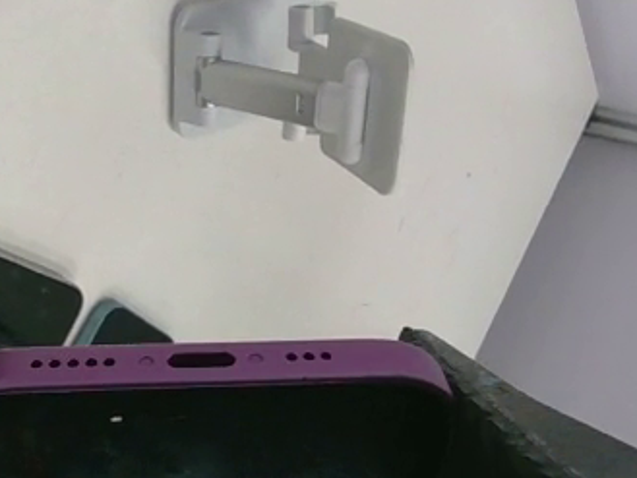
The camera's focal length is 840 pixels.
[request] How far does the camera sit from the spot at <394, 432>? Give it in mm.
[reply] Roughly 112 millimeters
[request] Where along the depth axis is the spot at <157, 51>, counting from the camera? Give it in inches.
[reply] Roughly 15.4 inches
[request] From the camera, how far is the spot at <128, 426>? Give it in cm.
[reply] Roughly 10.2 centimeters
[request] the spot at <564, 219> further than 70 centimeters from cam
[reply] Yes
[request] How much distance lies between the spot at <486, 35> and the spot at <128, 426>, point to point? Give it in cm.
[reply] Roughly 63.0 centimeters
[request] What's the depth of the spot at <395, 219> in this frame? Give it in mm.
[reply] Roughly 650 millimeters
